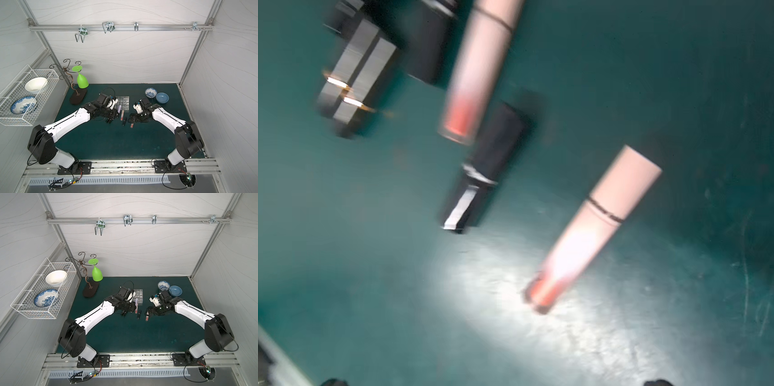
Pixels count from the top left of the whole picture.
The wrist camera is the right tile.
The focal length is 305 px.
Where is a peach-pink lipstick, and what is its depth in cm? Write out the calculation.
Pixel: (592, 229)
Opposite edges: (532, 308), (644, 156)
Apparent size = √((644 − 532)² + (308 − 156)²) = 189 px
True size ≈ 9.6 cm
Depth = focal length × true size / apparent size = 305 × 9.6 / 189 = 15.5 cm
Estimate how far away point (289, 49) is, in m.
0.259
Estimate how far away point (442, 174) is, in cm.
19.9
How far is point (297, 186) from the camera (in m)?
0.276
